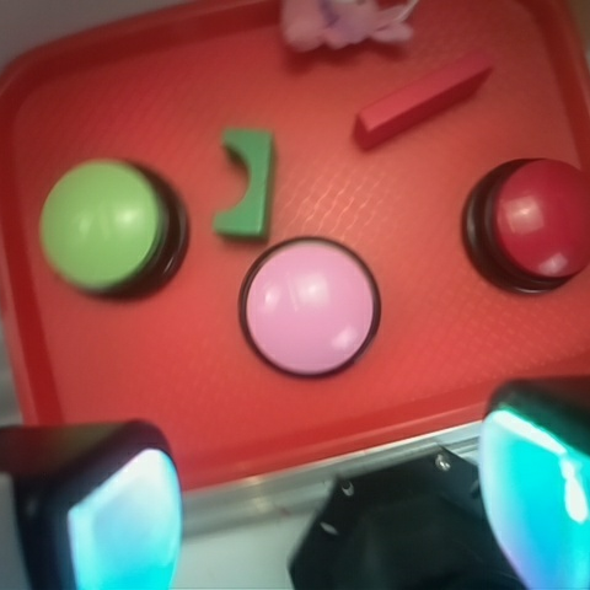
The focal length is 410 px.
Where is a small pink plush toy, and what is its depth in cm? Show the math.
Pixel: (314, 23)
Endpoints: (282, 25), (407, 25)
Span in pixels = 407 - 282 = 125 px
Physical span: about 7.9 cm
Distance = focal length * physical span / span in pixels = 410 * 7.9 / 125 = 25.9 cm
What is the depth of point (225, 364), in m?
0.253
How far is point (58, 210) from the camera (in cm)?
22.3
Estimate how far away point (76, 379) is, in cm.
24.8
